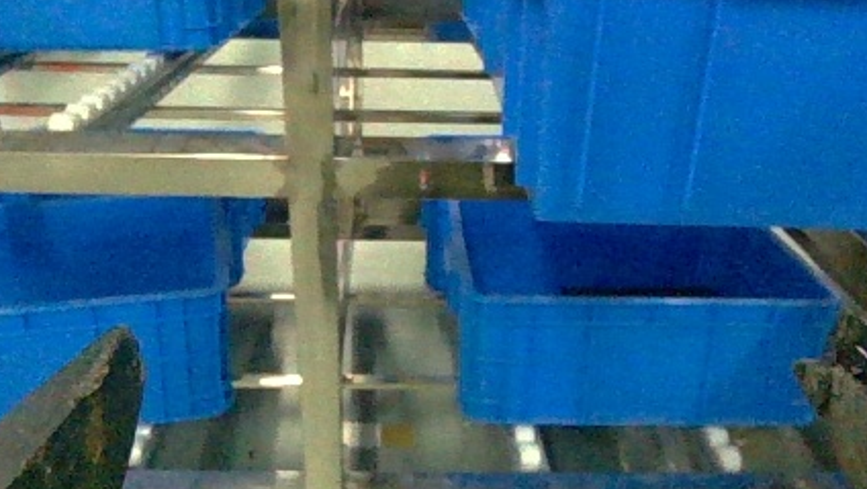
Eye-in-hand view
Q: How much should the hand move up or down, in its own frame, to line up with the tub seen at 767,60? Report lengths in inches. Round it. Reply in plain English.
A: The up/down offset of the tub seen at 767,60 from the tool axis, in the gripper frame, is 5 in down.
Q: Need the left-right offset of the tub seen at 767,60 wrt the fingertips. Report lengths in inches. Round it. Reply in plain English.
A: The side offset from the fingertips to the tub seen at 767,60 works out to 8 in right.
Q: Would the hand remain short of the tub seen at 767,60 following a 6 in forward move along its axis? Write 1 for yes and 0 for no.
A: 1
